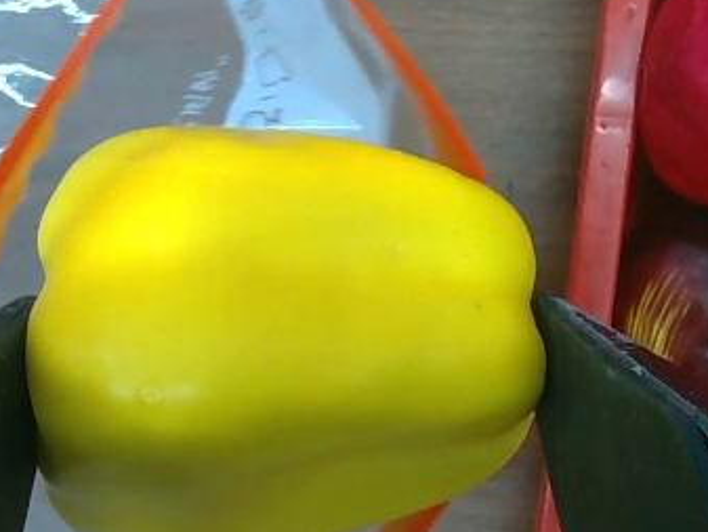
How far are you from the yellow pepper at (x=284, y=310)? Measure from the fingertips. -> 35 millimeters.
